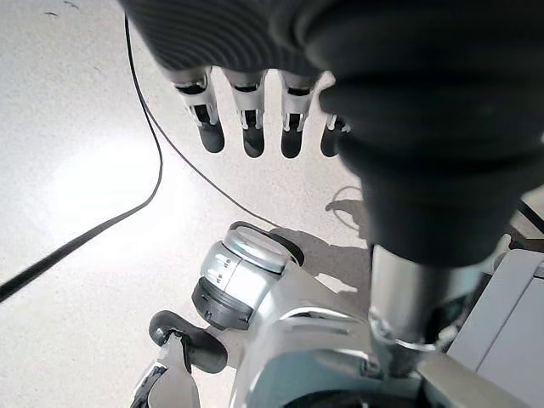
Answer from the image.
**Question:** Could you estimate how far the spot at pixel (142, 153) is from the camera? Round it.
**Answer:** The spot at pixel (142, 153) is at a depth of 59 centimeters.

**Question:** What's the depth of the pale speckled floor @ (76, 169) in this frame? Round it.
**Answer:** The pale speckled floor @ (76, 169) appears at a camera distance of 59 centimeters.

